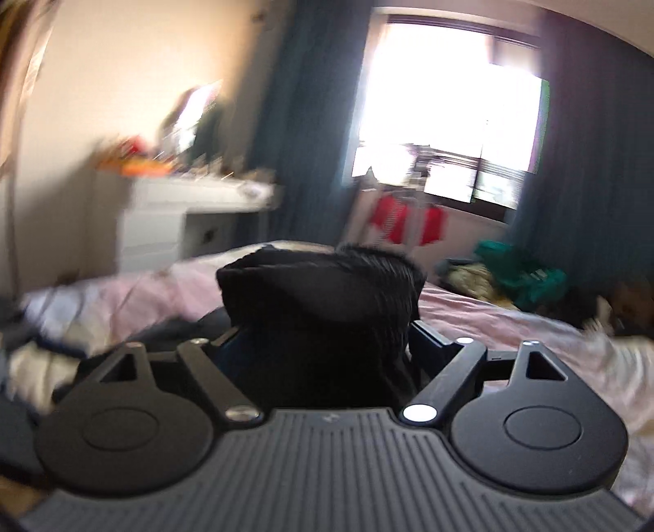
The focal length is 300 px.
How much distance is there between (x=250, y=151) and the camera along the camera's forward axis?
2159 mm

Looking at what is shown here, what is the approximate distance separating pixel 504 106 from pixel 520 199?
2.265 ft

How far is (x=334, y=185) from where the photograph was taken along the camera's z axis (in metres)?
1.937

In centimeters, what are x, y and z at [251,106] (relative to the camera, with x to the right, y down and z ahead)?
(-59.7, -110.8, 201.4)

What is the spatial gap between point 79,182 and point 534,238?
2422mm

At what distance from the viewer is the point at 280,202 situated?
80.40 inches

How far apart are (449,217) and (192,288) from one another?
1648 mm

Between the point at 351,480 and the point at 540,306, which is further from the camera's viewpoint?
the point at 540,306

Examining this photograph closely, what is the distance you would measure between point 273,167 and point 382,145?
78.4 centimetres

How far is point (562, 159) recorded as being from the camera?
1327mm

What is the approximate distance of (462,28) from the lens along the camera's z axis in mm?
1615

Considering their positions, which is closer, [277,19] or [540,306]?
[540,306]

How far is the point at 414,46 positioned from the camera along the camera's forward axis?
5.934ft

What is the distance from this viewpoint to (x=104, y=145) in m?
1.135

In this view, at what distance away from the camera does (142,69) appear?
115.4cm

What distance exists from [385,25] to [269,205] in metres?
1.684

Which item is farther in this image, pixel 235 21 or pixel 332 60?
pixel 332 60

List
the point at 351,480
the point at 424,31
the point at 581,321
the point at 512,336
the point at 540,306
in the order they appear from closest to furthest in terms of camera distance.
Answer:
the point at 351,480 < the point at 512,336 < the point at 581,321 < the point at 540,306 < the point at 424,31

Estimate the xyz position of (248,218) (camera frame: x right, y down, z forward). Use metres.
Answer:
(-0.610, -0.274, 2.146)

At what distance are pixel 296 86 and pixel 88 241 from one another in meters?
1.710

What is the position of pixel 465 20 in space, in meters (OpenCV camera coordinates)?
(0.974, -1.721, 1.577)

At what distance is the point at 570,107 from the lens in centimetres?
124.5

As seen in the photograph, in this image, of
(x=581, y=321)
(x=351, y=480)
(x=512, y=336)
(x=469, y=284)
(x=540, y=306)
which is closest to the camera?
(x=351, y=480)
